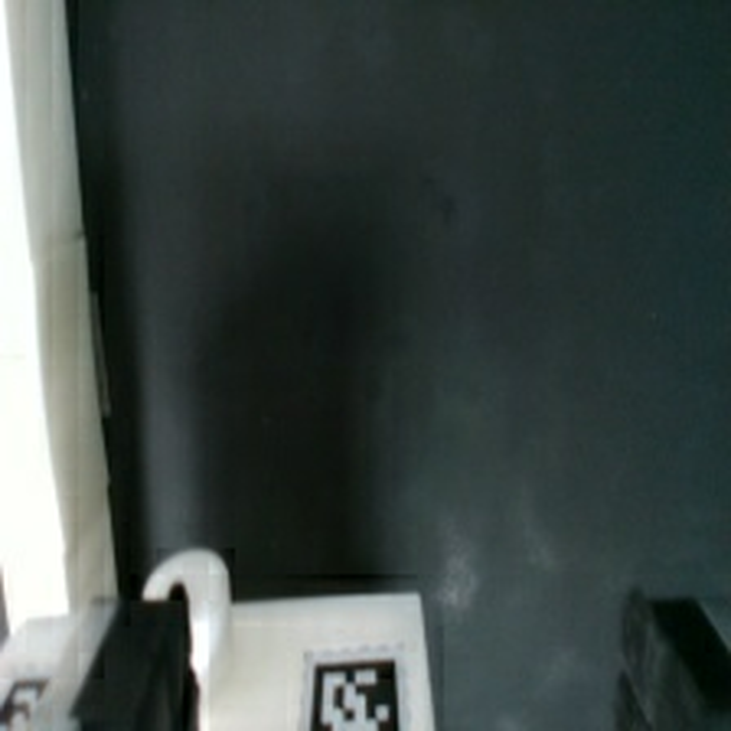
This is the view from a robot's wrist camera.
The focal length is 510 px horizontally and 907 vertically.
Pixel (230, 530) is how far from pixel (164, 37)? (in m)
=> I'd say 0.099 m.
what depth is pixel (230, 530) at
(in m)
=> 0.194 m or so.
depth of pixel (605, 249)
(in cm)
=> Close to 17.8 cm.
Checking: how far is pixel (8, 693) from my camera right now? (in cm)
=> 12.3 cm or so.
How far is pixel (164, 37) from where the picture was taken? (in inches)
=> The depth is 6.5 in.
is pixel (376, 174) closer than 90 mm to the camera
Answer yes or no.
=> no
